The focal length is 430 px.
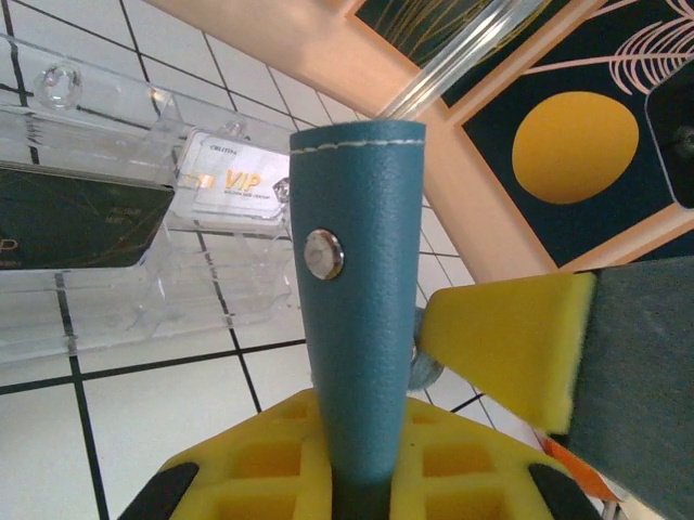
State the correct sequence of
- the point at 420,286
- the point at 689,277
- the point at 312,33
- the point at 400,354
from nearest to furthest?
the point at 400,354 < the point at 689,277 < the point at 420,286 < the point at 312,33

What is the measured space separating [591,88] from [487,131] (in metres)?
0.17

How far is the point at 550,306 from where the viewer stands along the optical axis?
87 millimetres

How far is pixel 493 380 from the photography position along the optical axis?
94 mm

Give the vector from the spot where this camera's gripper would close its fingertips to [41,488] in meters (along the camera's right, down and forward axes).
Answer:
(-0.128, 0.060, 0.084)

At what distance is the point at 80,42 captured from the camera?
343 mm

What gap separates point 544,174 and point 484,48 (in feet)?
0.84

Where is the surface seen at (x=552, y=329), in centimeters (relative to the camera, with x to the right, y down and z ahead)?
(4.2, 1.4, 8.6)

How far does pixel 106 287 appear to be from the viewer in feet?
0.80

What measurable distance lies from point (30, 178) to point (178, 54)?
32.7 cm

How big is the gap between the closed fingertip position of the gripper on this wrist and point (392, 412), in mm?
39

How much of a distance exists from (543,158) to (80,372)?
699 mm

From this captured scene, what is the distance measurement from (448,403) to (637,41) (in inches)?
23.62

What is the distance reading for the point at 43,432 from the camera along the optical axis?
188 mm

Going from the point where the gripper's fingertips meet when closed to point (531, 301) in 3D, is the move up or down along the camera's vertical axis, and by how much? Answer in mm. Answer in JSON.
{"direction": "up", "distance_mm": 26}

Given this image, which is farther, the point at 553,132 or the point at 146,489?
the point at 553,132

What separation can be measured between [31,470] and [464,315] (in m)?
0.19

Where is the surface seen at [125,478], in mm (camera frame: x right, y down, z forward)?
(-104, 102, 201)

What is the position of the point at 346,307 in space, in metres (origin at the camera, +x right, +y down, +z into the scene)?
(0.000, 0.006, 0.054)

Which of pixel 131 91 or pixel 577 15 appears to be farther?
pixel 577 15

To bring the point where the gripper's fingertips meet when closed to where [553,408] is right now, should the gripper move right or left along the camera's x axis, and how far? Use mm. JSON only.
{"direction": "right", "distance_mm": 39}

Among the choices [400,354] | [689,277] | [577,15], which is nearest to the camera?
[400,354]

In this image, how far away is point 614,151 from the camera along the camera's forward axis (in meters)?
0.63

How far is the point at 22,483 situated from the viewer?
174mm

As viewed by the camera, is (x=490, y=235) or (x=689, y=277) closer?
(x=689, y=277)

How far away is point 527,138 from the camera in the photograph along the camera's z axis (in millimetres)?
710

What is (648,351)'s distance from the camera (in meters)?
0.08
